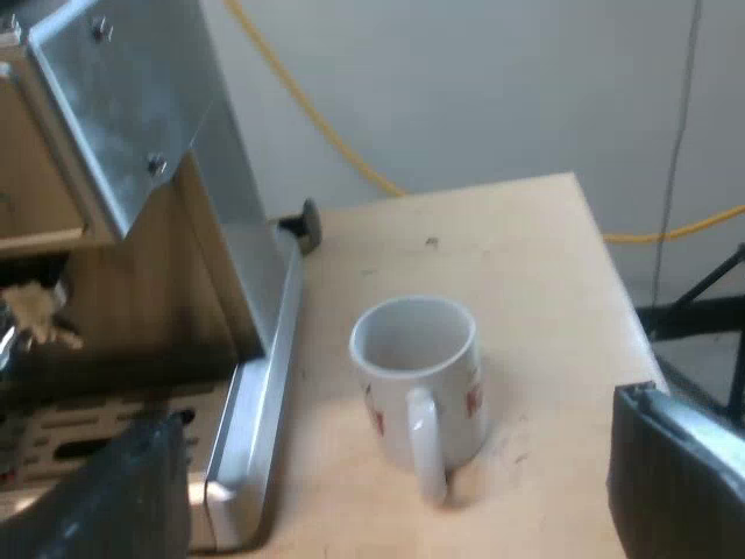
how wide the white mug is, in cm?
Answer:
7.5 centimetres
Report the longest visible dimension of the white mug. Report lengths in cm.
Answer:
13.8 centimetres
Is the white mug farther from the camera than the table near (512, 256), or is it the other way around?
Answer:
the table
